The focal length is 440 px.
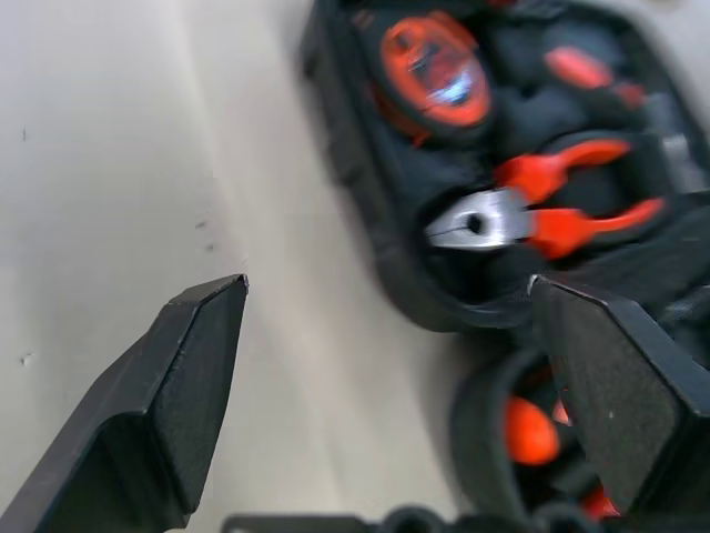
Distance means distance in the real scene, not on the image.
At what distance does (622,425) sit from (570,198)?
0.473 feet

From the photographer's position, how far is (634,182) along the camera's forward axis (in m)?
0.21

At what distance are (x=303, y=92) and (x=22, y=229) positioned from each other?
117 millimetres

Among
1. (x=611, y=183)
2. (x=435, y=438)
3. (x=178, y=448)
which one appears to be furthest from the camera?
(x=611, y=183)

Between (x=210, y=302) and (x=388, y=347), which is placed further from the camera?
(x=388, y=347)

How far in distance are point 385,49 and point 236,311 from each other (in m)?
0.13

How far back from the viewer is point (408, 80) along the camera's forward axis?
0.17 metres

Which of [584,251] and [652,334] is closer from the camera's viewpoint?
[652,334]

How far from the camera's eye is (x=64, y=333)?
127mm

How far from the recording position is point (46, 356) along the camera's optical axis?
12.4 centimetres

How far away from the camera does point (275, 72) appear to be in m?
0.19

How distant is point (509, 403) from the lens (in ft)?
0.49

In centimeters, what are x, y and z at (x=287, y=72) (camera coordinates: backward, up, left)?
(-19.1, 8.6, 2.9)

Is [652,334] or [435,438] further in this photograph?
[435,438]

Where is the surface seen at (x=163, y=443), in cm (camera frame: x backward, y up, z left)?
(-6.1, -2.4, 2.7)

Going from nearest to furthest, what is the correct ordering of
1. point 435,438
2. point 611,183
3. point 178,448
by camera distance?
1. point 178,448
2. point 435,438
3. point 611,183

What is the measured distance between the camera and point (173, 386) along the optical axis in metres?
0.06

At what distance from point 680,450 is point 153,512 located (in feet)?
0.26

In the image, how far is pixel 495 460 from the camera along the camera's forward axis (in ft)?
0.47

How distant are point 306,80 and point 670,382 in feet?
0.59

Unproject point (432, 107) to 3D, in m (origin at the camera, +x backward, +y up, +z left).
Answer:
(-0.175, 0.065, -0.030)

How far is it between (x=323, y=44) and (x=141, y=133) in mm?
75

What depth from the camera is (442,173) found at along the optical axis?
0.565 feet
